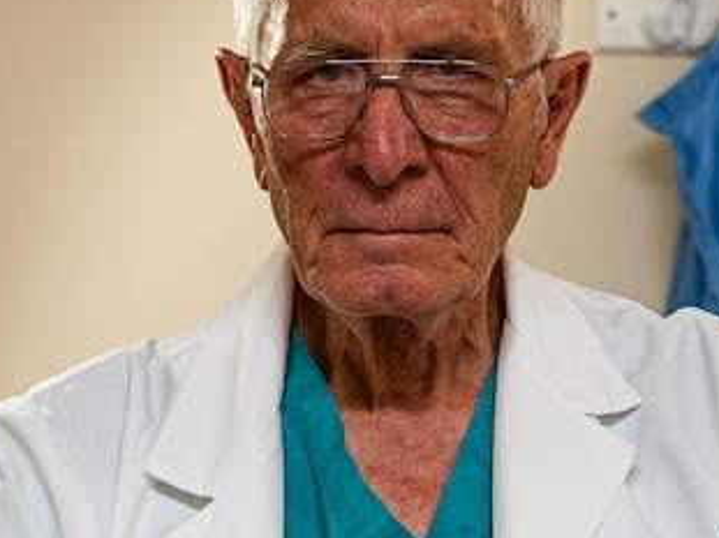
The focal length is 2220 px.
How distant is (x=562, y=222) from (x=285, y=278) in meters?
0.85

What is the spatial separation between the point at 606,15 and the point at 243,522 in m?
1.08

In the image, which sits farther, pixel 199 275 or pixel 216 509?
pixel 199 275

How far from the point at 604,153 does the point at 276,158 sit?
96 cm

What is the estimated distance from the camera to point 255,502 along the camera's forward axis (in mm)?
1438

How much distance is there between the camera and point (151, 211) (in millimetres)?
2352

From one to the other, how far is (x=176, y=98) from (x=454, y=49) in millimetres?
954

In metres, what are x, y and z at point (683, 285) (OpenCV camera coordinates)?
(0.34, 0.02, 2.31)

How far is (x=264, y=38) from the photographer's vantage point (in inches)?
58.2

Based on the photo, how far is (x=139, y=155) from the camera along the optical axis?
2.35 metres

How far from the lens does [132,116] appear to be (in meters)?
2.35

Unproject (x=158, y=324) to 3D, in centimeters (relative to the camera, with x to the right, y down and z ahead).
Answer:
(-21, 6, 235)

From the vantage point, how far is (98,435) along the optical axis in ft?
4.89

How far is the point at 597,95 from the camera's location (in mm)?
2378

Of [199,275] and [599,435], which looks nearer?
[599,435]

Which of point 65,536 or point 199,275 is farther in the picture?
point 199,275

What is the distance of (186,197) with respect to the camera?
92.7 inches

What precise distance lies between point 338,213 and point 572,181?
3.20 ft

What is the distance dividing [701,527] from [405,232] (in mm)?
272

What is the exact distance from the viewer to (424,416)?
1.53m

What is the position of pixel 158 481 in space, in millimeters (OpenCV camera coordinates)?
(-133, 140, 1464)
